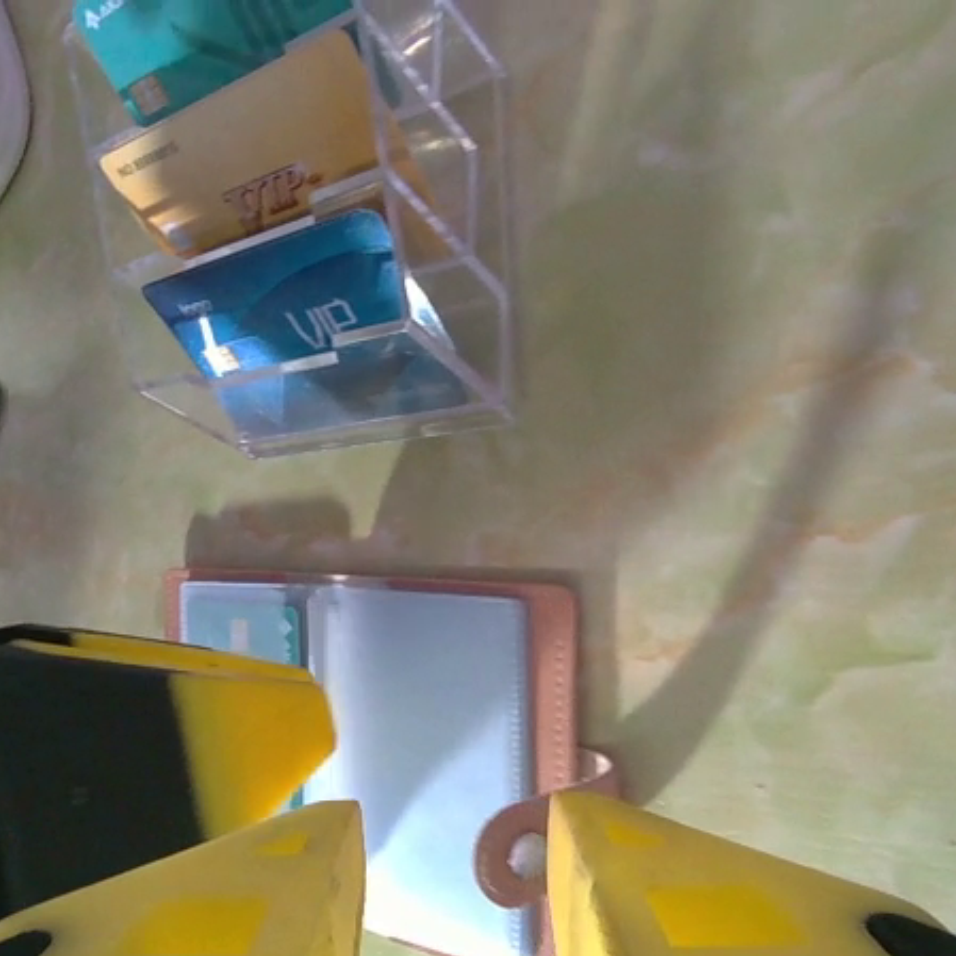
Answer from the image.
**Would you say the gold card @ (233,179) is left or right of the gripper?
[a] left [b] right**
a

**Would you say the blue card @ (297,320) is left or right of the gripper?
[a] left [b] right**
a

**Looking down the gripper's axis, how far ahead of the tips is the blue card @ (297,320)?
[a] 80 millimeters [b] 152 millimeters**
b

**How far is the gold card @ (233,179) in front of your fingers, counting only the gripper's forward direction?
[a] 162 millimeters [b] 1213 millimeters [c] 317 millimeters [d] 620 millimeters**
a

